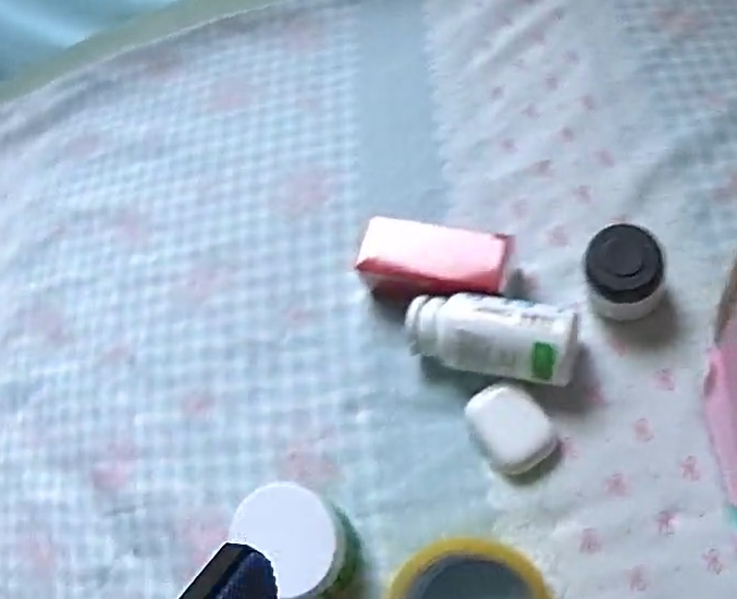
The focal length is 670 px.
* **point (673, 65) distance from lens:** 51.3 cm
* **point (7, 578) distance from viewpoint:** 46.7 cm
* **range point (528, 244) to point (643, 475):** 18.3 cm
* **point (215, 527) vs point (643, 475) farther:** point (215, 527)
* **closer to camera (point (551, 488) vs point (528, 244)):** point (551, 488)
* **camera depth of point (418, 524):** 40.4 cm
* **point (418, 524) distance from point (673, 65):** 42.7 cm
